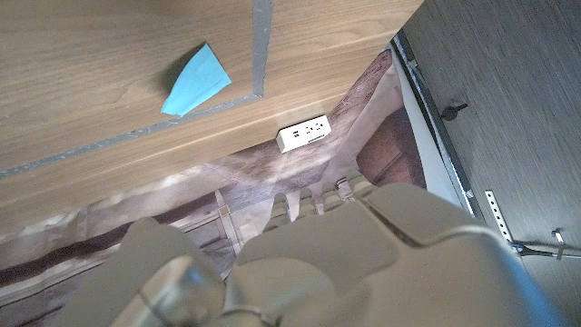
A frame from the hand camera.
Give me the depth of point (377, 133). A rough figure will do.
633 millimeters
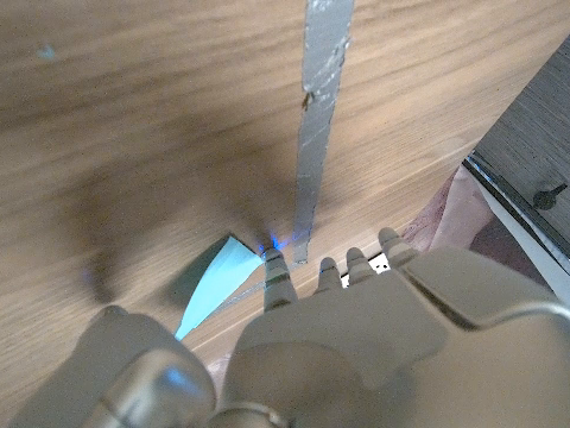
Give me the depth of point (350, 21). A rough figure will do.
87 millimeters
